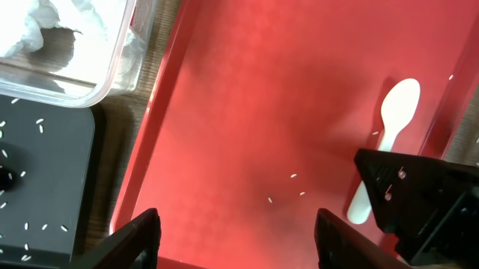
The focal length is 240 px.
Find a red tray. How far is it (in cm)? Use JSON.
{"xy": [281, 69], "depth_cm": 23.6}
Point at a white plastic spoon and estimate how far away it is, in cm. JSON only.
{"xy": [400, 103], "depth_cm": 24.6}
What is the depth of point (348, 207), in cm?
26.3
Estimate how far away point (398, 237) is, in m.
0.170
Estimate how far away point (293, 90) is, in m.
0.240
